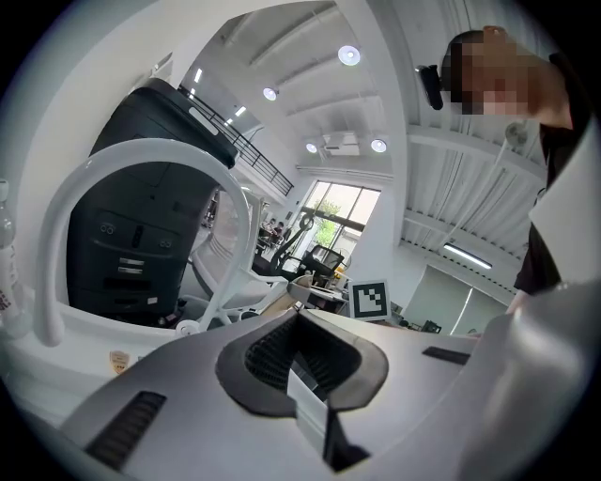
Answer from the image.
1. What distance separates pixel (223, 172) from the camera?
It's 0.100m away.
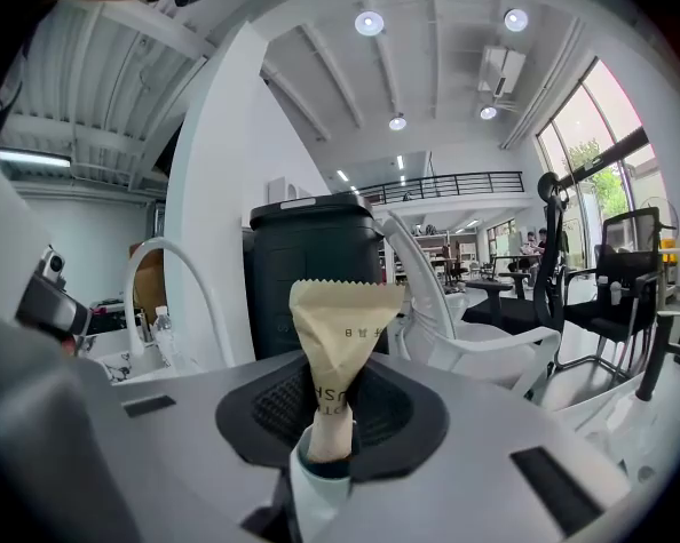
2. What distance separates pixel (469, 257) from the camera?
It's 5.322m away.
